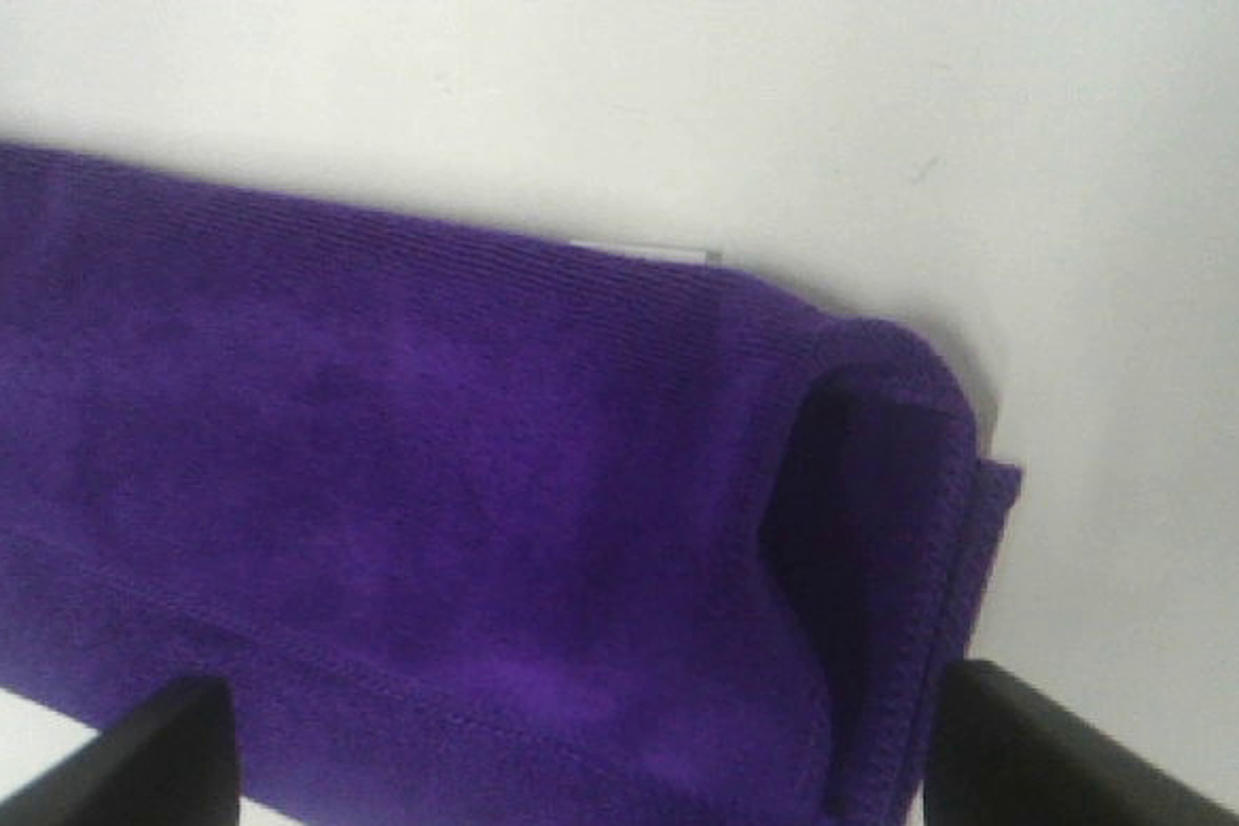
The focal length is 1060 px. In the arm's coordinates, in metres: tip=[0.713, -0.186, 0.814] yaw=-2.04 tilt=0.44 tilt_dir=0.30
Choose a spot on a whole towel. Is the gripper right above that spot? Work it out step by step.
Whole towel: pixel (577, 560)
Going straight down, the gripper lands at: (676, 641)
Gap right in the image ≈ -0.019 m
Gap up in the image ≈ 0.013 m
Image right, in the arm's axes = (cos(yaw), sin(yaw)) = (cos(-2.04), sin(-2.04)) = (-0.452, -0.892)
Image up, in the arm's axes = (-sin(yaw), cos(yaw)) = (0.892, -0.452)
Move = gap right * image right + gap up * image up = -0.019 * (-0.452, -0.892) + 0.013 * (0.892, -0.452) = (0.020, 0.011) m
Target = tip + move = (0.713, -0.186) + (0.020, 0.011) = (0.733, -0.175) m
Distance to move = sqrt(0.020^2 + 0.011^2) = 0.023 m
Lined up (within 0.02 m)? 0.023 >= 0.02, so no
